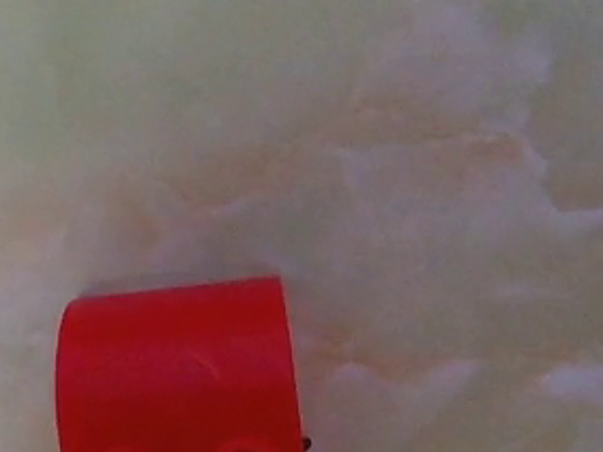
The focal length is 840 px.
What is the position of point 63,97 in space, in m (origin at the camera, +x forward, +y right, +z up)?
(0.125, -0.036, 0.020)

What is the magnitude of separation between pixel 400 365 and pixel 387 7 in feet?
0.172

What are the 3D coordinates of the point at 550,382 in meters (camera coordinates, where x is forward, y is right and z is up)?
(0.127, 0.036, -0.023)

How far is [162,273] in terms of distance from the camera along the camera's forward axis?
125mm

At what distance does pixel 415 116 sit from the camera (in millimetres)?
127

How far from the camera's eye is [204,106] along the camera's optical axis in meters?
0.126

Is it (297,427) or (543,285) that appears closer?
(297,427)

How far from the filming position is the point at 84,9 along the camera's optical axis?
125 mm

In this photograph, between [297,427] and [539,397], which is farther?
[539,397]

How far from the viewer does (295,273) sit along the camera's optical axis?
4.95 inches

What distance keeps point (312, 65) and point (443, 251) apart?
0.033 metres

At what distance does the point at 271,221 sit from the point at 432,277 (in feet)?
0.082

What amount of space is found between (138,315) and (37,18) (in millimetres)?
48

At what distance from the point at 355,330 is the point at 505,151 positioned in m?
0.034

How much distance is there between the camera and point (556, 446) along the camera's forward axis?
127mm

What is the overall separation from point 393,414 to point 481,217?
32 mm

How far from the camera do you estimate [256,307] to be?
116 millimetres

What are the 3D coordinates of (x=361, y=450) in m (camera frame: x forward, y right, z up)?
(0.125, 0.009, -0.034)

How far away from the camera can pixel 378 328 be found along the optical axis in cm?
12.6

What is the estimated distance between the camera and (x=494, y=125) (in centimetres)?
12.7
